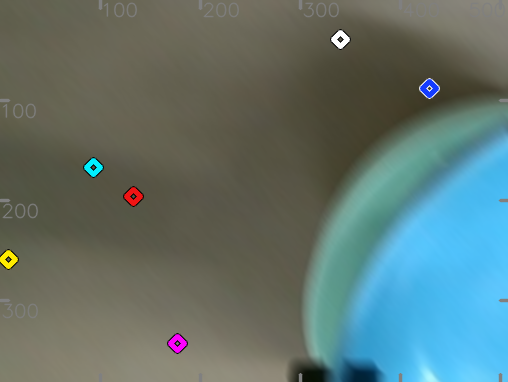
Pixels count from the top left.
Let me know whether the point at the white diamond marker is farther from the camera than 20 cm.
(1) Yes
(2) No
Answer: 1
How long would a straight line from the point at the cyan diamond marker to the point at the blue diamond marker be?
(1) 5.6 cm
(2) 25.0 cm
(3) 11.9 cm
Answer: 3
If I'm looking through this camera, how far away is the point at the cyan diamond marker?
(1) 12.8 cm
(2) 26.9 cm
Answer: 2
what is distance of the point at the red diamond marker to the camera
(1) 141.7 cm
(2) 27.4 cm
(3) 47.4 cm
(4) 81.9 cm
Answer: 2
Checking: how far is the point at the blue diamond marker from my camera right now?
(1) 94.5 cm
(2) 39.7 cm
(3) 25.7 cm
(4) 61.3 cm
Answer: 3
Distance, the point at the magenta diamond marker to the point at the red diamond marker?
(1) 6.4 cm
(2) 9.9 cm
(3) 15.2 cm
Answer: 1
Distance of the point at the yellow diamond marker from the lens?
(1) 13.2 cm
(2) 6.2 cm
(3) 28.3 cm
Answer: 3
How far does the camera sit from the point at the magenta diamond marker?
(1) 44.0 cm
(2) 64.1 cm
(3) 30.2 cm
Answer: 3
